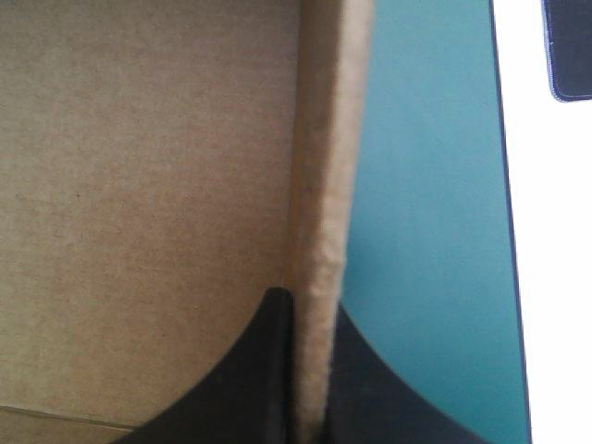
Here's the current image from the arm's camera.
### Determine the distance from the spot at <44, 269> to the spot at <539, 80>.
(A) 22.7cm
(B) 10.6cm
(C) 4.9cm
A

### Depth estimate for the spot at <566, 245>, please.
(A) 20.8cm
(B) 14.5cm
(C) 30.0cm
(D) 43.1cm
A

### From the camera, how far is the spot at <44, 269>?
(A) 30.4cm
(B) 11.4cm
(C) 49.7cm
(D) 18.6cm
D

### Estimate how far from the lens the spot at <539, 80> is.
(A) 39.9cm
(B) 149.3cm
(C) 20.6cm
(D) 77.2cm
C

